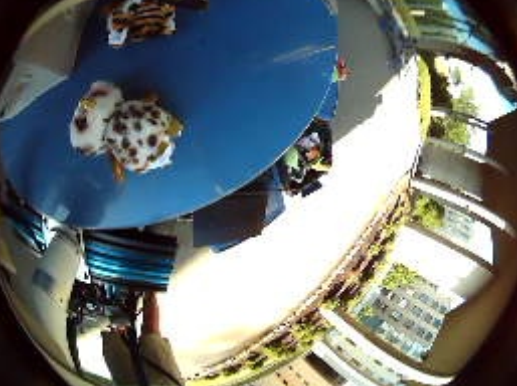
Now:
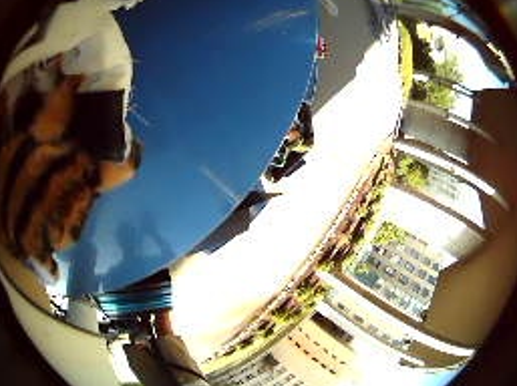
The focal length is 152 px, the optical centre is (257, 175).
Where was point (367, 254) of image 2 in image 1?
[374, 297]
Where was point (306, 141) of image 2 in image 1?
[325, 161]
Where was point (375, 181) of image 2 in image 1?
[390, 220]
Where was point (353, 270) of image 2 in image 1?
[358, 312]
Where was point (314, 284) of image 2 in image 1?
[316, 322]
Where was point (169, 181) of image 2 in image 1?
[217, 122]
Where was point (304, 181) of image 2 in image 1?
[321, 205]
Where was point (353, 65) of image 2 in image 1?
[372, 98]
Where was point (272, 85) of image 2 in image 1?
[303, 77]
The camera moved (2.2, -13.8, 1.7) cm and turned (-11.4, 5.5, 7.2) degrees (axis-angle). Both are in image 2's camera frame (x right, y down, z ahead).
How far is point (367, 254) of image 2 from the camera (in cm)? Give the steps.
In image 1: (374, 297)
Lens distortion: too large to triangulate
Depth by eye: about 533.0 cm
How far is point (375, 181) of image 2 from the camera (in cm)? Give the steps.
In image 1: (390, 220)
Lens distortion: too large to triangulate
Depth by eye: about 487.2 cm
